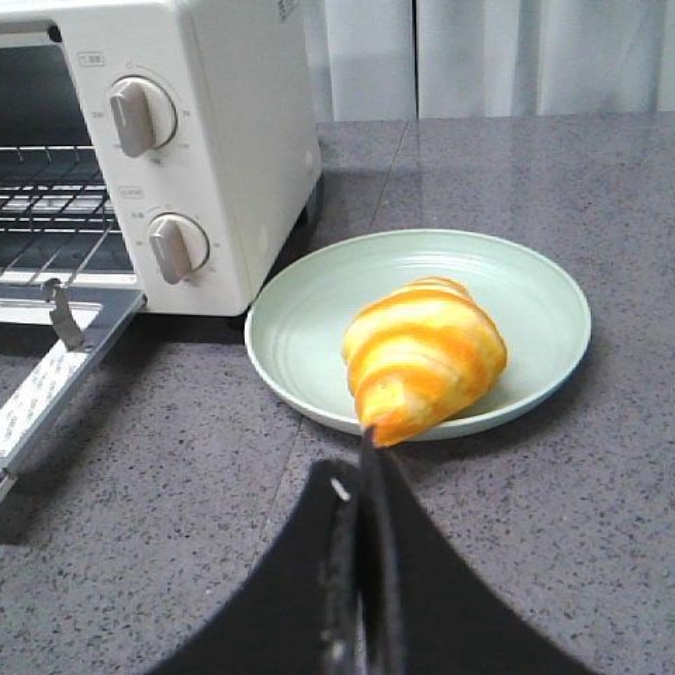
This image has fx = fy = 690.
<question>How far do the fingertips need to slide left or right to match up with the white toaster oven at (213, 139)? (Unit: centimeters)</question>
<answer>left 7.1 cm</answer>
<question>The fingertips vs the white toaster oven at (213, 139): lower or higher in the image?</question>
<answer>lower</answer>
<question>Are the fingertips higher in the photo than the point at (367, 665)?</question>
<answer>yes</answer>
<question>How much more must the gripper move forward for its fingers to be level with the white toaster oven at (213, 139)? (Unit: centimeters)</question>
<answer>~26.6 cm</answer>
